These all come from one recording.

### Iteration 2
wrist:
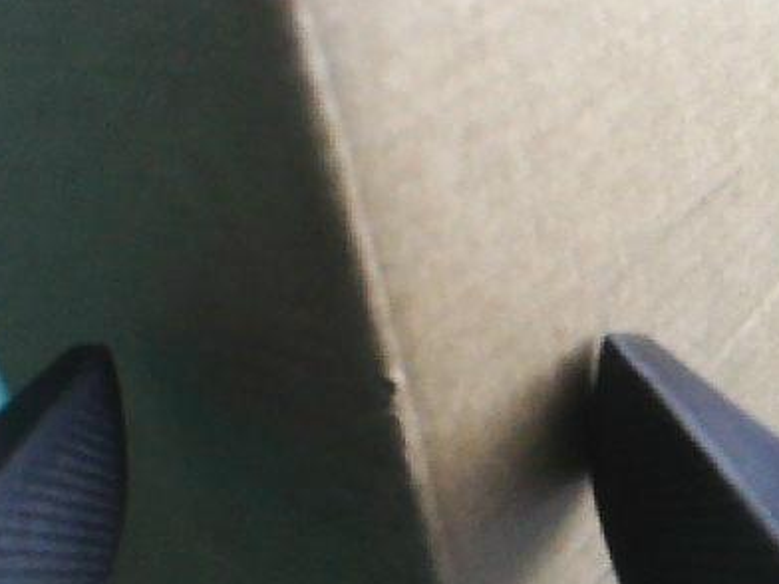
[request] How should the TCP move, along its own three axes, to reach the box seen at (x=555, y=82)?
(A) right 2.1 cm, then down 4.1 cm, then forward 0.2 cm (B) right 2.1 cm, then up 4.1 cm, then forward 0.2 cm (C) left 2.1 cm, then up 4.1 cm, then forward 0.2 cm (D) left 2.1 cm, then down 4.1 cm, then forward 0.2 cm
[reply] (B)

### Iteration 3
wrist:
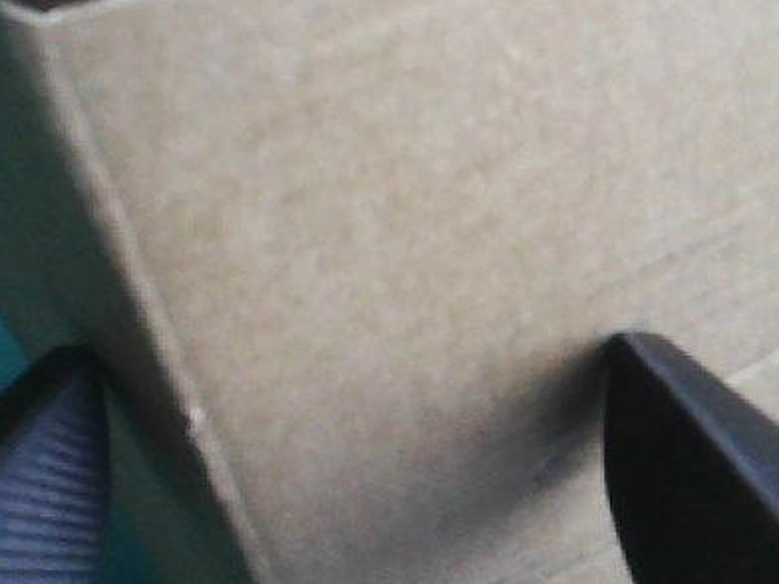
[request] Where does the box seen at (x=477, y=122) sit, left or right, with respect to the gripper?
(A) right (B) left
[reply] (A)
